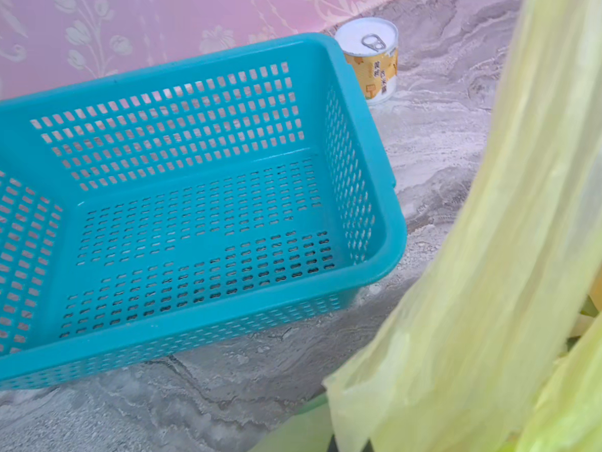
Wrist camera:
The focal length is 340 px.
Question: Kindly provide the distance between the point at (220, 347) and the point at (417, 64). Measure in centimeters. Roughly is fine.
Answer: 41

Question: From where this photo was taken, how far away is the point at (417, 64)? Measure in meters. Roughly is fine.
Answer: 0.47

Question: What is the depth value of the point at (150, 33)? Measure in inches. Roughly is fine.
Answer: 20

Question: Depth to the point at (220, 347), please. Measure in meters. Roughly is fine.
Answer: 0.30

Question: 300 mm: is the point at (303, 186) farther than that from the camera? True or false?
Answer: true

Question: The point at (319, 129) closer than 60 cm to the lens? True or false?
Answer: true

